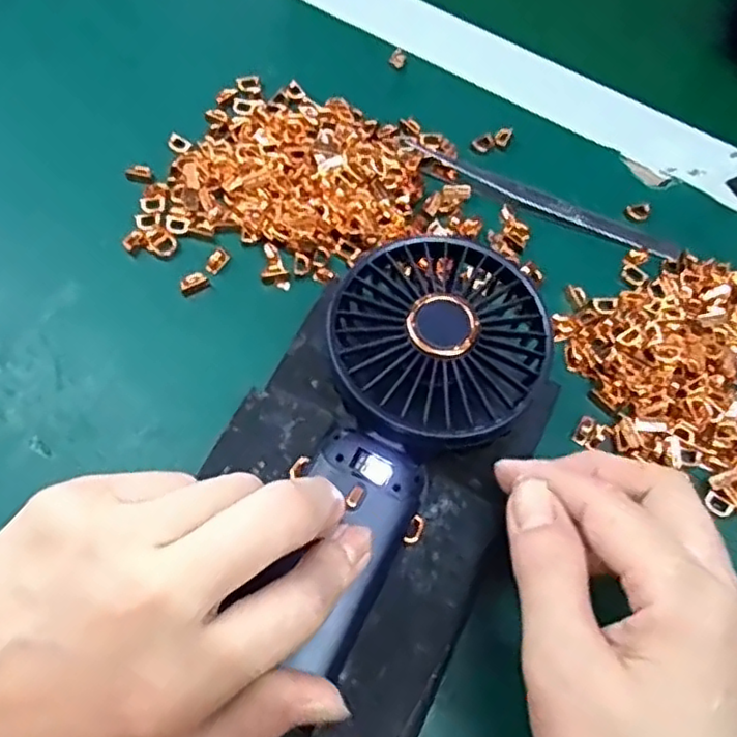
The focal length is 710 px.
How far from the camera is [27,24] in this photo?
16.49 inches

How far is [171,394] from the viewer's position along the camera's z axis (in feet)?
1.036

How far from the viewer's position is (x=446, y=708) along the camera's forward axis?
0.265 m

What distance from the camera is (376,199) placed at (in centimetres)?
35.0

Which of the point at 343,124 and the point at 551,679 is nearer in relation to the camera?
the point at 551,679

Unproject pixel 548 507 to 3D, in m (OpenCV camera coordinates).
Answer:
(0.057, 0.045, 0.227)

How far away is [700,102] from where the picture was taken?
483mm

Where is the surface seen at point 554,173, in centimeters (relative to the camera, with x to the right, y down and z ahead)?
(9.9, -10.4, 37.7)

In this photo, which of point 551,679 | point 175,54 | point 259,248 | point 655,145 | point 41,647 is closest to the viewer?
point 41,647

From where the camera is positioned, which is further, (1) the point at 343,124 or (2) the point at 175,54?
(2) the point at 175,54

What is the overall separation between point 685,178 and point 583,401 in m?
0.153

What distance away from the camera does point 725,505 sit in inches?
11.89

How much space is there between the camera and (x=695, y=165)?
38.5 centimetres

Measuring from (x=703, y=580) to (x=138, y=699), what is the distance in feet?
0.501

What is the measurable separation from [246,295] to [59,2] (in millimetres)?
244

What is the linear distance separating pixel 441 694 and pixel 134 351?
0.637 feet

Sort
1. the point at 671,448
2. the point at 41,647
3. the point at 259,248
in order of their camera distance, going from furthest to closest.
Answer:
the point at 259,248, the point at 671,448, the point at 41,647

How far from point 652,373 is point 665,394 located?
0.011 m

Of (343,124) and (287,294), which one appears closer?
(287,294)

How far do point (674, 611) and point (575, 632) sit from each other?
2.7cm

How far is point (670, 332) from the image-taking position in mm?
330

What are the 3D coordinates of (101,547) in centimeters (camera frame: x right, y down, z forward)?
(-6.7, 4.5, 17.9)

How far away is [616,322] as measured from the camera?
13.15 inches
